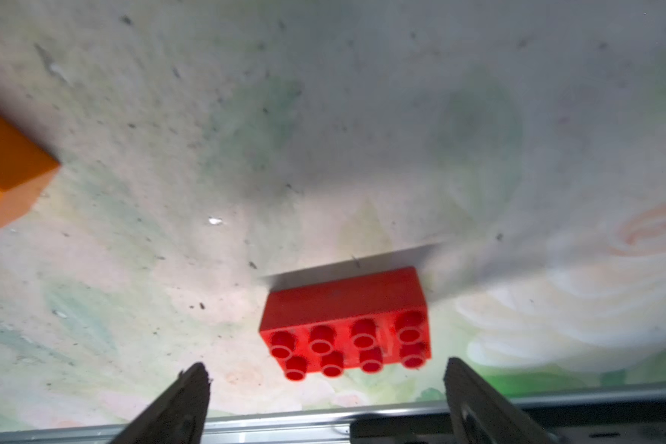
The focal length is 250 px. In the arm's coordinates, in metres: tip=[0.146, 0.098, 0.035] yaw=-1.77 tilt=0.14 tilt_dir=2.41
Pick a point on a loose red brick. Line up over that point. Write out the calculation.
Loose red brick: pixel (346, 325)
Where the gripper would land: (323, 358)
Error right in the picture ≈ 0.008 m
Error up in the picture ≈ 0.014 m
Picture right, in the arm's axes = (cos(yaw), sin(yaw)) = (cos(-1.77), sin(-1.77)) = (-0.198, -0.980)
Picture up, in the arm's axes = (-sin(yaw), cos(yaw)) = (0.980, -0.198)
Move = error right × picture right + error up × picture up = 0.008 × (-0.198, -0.980) + 0.014 × (0.980, -0.198) = (0.012, -0.011) m
New position = tip + move = (0.146, 0.098) + (0.012, -0.011) = (0.158, 0.087) m
Length of the move = √(0.012² + (-0.011)²) = 0.016 m
Lined up before the move (within 0.02 m)? 0.016 < 0.02, so yes
